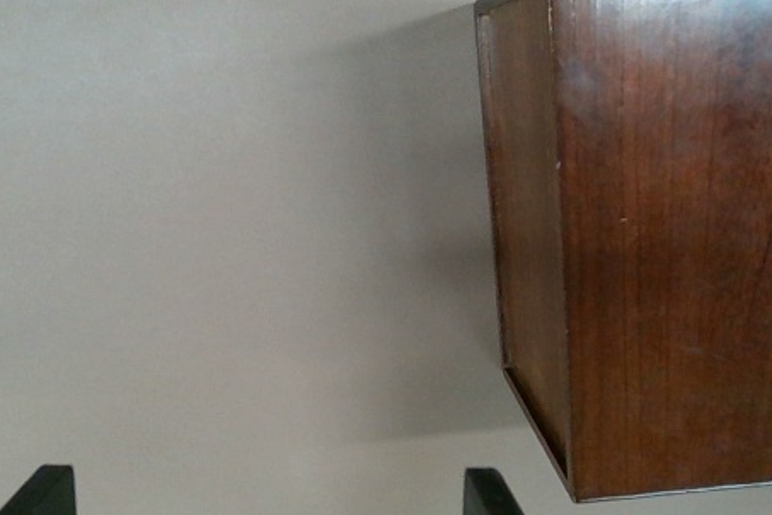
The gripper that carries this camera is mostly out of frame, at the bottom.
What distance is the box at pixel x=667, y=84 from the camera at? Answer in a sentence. From the look of it, the box is 37.4 centimeters from the camera.
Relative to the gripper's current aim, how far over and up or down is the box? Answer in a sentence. In the plane at right angles to the fingers, the tool must move to align with the box by 21.3 centimeters right and 13.9 centimeters up.
